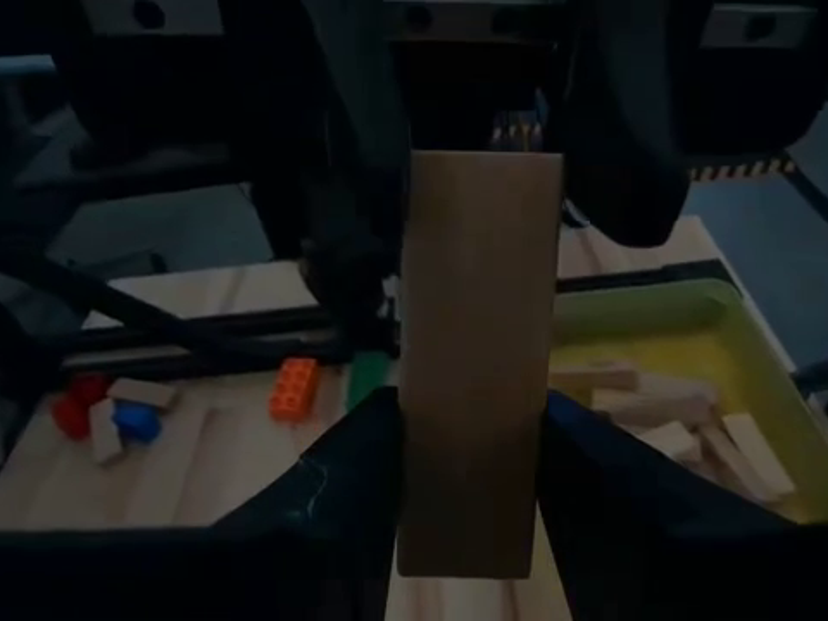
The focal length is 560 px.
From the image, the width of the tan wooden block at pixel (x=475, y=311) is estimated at 24 millimetres.
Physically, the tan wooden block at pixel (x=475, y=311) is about 74 millimetres in length.
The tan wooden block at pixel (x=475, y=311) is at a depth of 92 millimetres.
